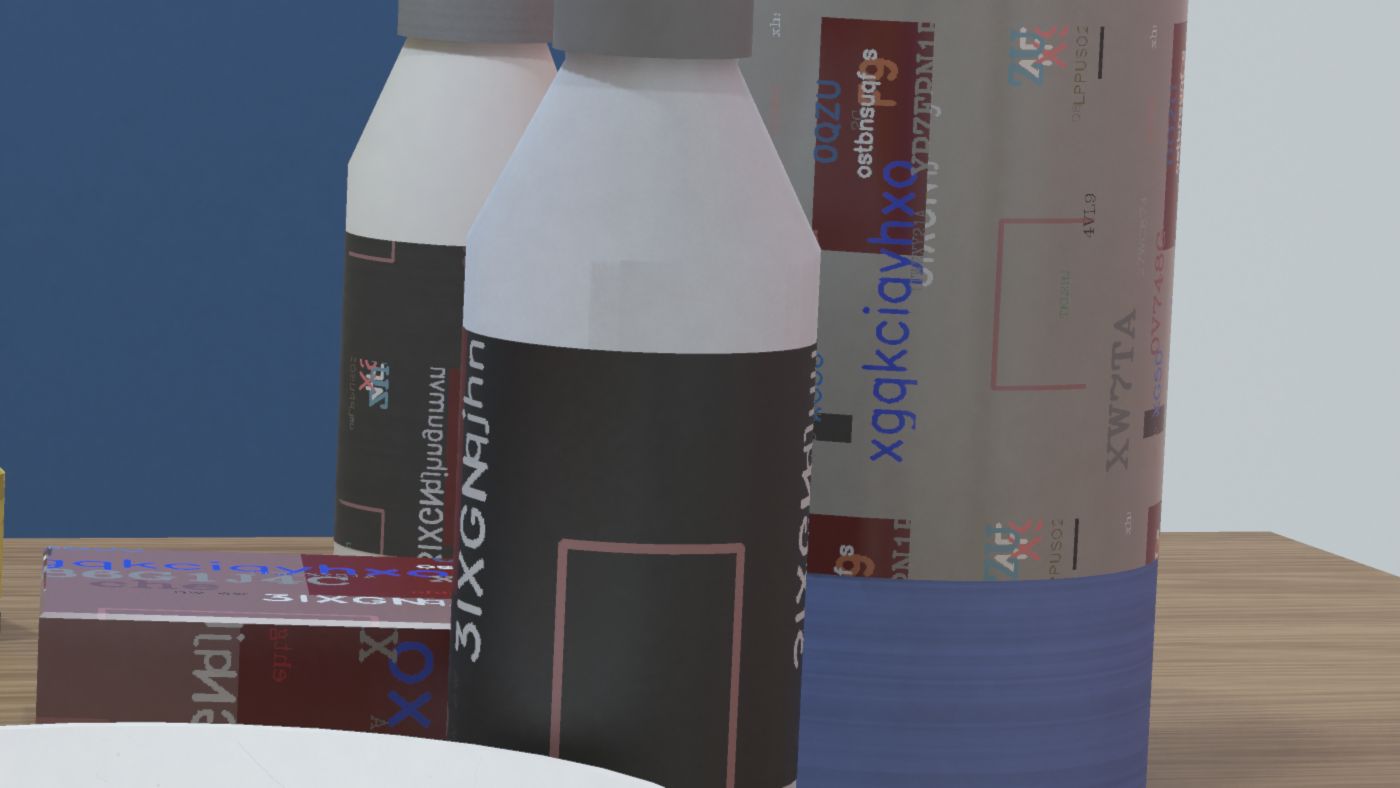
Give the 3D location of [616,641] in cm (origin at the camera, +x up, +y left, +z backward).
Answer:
(-3.7, 1.2, -92.0)

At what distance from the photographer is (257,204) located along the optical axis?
1.616 metres

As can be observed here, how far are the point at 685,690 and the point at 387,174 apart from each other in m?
0.252

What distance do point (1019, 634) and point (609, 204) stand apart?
119 millimetres

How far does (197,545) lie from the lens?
126.5 cm

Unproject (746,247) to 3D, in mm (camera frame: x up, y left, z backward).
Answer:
(22, -7, -919)

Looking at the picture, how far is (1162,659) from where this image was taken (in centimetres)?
117.3

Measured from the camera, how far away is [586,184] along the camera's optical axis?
91.9cm

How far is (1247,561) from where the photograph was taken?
1.309m

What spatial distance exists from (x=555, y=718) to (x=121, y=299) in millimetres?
700

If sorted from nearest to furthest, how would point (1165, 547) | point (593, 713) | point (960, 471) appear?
point (593, 713) < point (960, 471) < point (1165, 547)

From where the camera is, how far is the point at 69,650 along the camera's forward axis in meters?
0.987

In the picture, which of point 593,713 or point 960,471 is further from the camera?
point 960,471

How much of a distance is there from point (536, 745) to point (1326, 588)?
0.382 metres

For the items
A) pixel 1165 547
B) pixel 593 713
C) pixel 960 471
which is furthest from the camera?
pixel 1165 547

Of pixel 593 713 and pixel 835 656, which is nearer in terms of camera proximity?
pixel 593 713

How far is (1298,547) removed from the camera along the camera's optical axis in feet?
4.375

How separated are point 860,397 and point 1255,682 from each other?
192 mm

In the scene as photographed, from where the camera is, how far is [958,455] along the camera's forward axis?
0.984 m

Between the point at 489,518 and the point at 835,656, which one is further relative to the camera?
the point at 835,656

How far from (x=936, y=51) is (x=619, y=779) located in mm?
143

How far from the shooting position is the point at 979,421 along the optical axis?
98.4 cm

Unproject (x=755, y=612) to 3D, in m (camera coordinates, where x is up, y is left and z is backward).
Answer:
(-0.033, -0.008, -0.927)
